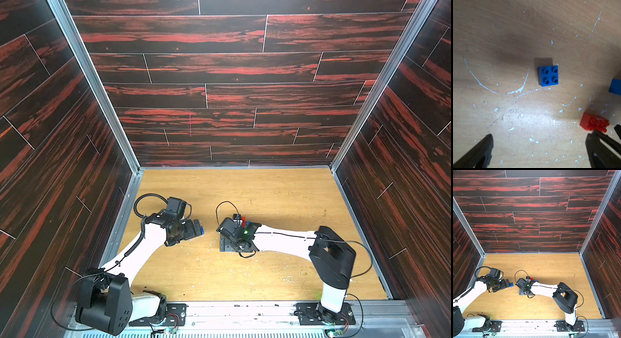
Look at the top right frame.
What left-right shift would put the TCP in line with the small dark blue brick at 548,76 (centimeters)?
right 2.0cm

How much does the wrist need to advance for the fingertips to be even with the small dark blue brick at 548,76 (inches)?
approx. 3.4in

